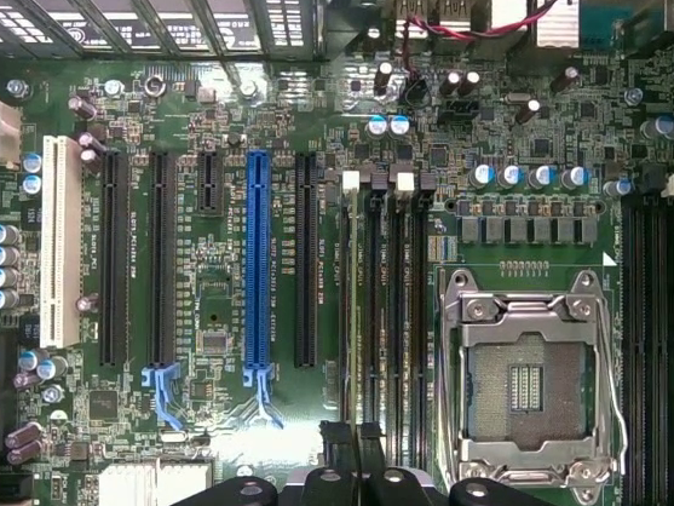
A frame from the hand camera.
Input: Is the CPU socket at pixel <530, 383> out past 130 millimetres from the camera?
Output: yes
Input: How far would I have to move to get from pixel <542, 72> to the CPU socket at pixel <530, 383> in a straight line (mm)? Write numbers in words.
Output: one hundred thirty-five millimetres
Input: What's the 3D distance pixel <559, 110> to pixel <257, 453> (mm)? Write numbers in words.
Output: two hundred one millimetres
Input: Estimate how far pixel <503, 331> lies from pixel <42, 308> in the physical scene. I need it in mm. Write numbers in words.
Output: one hundred ninety millimetres
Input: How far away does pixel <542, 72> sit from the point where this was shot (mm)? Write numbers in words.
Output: two hundred eight millimetres
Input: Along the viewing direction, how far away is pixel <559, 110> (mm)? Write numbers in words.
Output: two hundred thirteen millimetres
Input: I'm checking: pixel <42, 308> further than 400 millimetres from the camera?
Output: no
